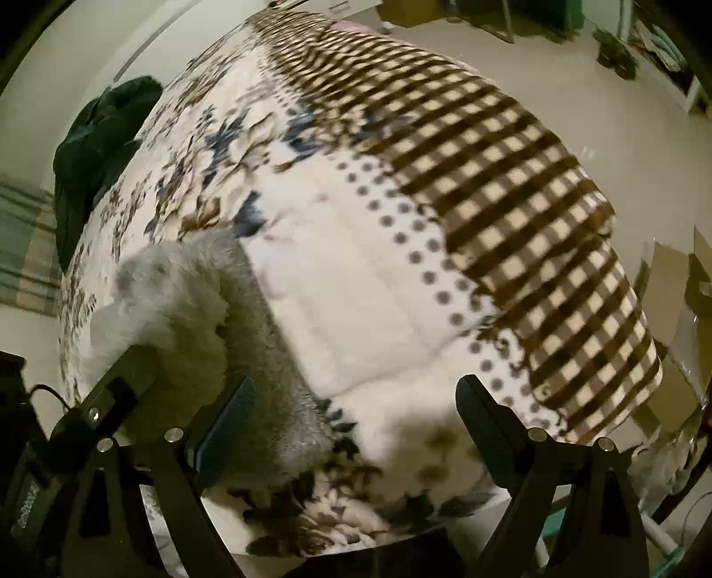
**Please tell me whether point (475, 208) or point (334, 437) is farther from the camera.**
Point (334, 437)

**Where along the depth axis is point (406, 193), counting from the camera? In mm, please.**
200 millimeters

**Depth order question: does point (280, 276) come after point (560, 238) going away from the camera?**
Yes

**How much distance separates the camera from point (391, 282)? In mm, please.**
200 millimeters

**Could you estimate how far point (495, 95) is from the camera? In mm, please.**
186 millimeters

